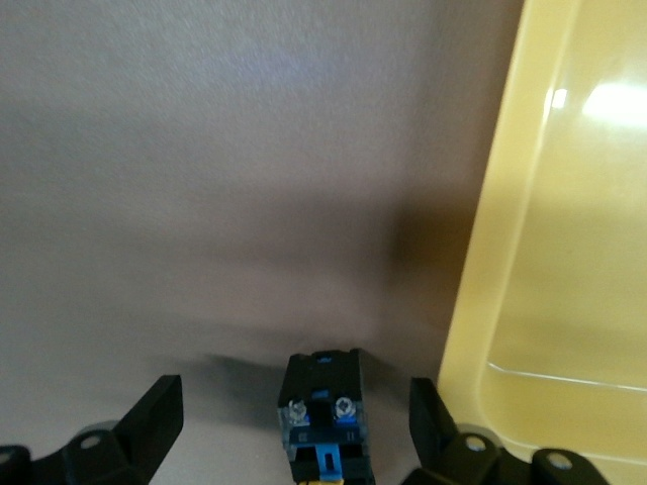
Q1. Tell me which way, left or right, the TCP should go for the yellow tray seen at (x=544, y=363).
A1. right

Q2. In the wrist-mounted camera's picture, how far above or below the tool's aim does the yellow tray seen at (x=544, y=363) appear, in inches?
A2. up: 0.4 in

